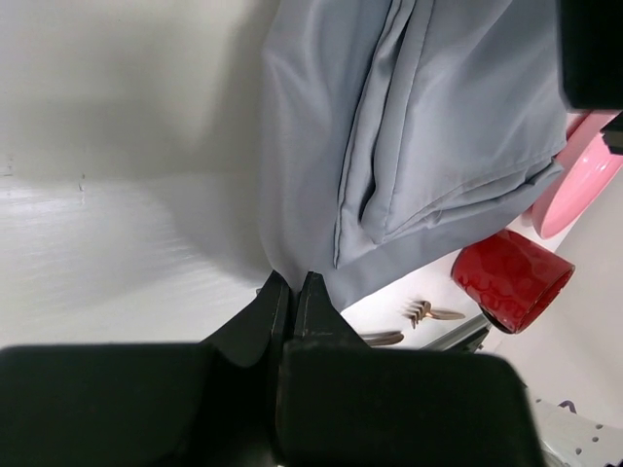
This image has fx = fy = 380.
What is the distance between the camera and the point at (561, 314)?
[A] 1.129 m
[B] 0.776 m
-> [B] 0.776 m
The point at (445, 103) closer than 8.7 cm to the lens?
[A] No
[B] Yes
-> [A] No
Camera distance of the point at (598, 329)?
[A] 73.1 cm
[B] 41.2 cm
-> [A] 73.1 cm
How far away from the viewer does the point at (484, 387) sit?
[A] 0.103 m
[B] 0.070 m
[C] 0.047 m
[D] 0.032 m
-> [D] 0.032 m
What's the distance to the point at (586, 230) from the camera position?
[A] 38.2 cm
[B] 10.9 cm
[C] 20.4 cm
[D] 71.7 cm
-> [D] 71.7 cm
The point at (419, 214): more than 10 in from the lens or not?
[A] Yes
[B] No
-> [B] No
